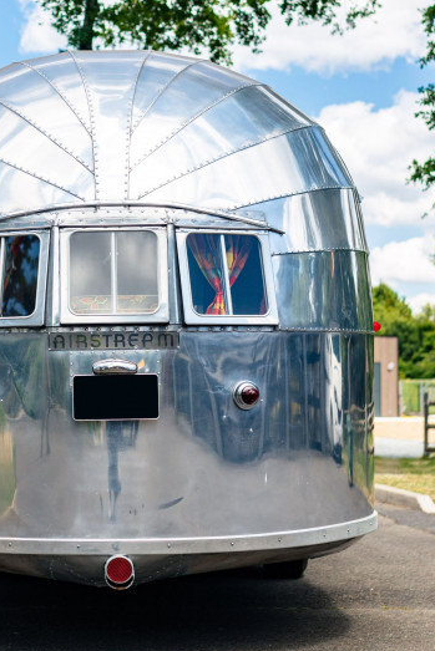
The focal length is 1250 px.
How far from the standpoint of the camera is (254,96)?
766 centimetres

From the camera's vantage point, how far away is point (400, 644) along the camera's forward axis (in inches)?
289

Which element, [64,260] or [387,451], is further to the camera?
[387,451]

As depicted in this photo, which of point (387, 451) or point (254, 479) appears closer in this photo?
point (254, 479)

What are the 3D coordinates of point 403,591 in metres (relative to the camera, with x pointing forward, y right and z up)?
(9.12, 1.29, -1.86)

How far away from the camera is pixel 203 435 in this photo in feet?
21.7

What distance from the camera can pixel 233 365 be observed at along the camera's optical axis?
21.9 feet

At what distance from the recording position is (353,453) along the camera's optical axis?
7.34 m

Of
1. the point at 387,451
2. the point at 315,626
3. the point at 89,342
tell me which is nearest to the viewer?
the point at 89,342

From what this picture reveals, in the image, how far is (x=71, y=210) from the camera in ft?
21.8

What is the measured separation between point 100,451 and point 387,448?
22805 millimetres

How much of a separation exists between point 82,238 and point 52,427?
1005 millimetres

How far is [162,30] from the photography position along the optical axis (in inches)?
1203

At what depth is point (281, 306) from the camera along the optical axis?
6864mm

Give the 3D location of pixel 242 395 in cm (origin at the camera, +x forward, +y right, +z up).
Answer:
(668, 13, -36)

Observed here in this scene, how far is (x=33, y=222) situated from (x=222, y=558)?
6.73 feet

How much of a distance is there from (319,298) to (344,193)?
874mm

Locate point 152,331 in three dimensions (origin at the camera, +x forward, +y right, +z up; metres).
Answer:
(6.53, -0.34, -0.03)

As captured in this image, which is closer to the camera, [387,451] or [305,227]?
[305,227]

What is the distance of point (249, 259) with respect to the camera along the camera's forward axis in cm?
681

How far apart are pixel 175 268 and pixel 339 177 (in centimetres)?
160

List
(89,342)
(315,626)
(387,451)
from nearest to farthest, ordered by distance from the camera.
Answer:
(89,342) < (315,626) < (387,451)

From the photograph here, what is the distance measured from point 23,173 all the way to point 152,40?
78.8 feet
